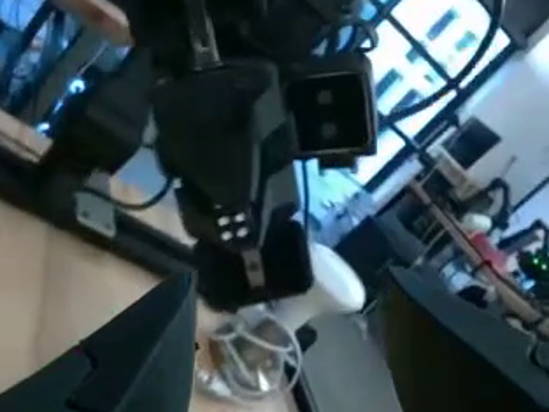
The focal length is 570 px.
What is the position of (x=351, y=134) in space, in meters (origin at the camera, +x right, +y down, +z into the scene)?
(0.040, -0.038, 0.305)

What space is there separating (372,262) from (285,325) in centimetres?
325.4

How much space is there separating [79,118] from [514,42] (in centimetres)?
478.8

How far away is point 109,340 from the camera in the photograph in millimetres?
75

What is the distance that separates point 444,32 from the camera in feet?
15.368

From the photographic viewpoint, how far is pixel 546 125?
4498 mm

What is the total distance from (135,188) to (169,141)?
60.1cm

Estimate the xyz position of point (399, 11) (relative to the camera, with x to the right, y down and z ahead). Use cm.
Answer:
(98.9, -155.5, 460.6)

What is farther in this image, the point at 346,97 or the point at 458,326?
the point at 346,97

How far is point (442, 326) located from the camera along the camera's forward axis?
0.088 m

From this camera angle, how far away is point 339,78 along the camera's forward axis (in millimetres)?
296

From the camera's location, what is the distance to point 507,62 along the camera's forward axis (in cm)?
466.5

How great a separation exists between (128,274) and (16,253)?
145 mm

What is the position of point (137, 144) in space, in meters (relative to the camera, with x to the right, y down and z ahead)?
(-0.144, -0.064, 0.594)

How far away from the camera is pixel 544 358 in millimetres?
74

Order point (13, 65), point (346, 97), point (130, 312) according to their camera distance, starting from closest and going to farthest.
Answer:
point (130, 312) < point (346, 97) < point (13, 65)

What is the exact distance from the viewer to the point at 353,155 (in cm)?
31.0

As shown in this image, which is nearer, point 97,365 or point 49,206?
point 97,365

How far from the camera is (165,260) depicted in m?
0.715

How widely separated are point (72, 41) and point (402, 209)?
2.991m

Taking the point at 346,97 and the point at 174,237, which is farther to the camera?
the point at 174,237

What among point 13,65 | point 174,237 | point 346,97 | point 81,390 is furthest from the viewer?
point 13,65

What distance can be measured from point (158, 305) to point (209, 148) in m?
0.151
